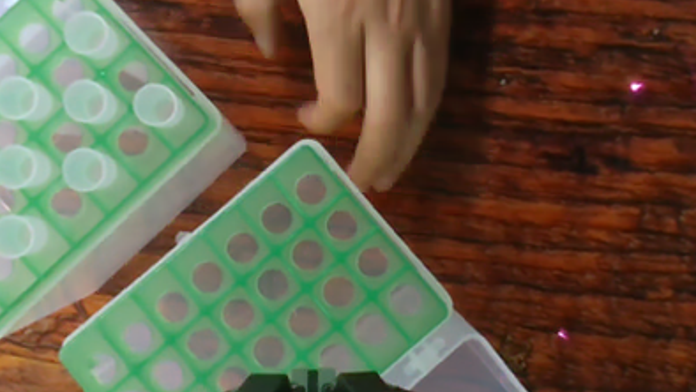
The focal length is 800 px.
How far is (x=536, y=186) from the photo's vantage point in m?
0.430

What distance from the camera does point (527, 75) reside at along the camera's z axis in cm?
43.1

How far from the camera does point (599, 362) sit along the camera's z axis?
42.9cm

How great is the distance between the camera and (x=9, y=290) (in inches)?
11.39

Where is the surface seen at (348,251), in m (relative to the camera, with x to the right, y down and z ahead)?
(0.000, 0.018, 0.260)

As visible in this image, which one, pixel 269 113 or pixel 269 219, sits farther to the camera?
pixel 269 113

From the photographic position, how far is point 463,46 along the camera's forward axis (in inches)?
16.96

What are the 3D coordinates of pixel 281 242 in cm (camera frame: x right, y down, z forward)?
(-2.2, 1.5, 26.0)

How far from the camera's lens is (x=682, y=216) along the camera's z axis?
430mm

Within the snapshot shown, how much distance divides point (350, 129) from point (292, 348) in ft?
0.649

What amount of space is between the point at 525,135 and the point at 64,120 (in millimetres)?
245

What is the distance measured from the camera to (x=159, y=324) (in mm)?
252

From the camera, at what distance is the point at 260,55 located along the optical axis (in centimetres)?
43.1

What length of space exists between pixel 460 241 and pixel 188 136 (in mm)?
187

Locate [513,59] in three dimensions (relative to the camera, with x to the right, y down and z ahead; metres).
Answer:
(0.089, -0.074, 0.431)

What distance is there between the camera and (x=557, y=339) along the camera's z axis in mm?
429

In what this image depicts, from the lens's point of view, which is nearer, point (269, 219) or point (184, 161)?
point (269, 219)

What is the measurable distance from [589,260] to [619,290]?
22 millimetres

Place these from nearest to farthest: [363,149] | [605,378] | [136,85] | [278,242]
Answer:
1. [278,242]
2. [136,85]
3. [363,149]
4. [605,378]

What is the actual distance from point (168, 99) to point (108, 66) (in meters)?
0.029

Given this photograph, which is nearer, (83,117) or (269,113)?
(83,117)

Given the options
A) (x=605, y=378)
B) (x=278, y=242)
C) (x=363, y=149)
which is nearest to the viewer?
(x=278, y=242)

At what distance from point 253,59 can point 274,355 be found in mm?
220
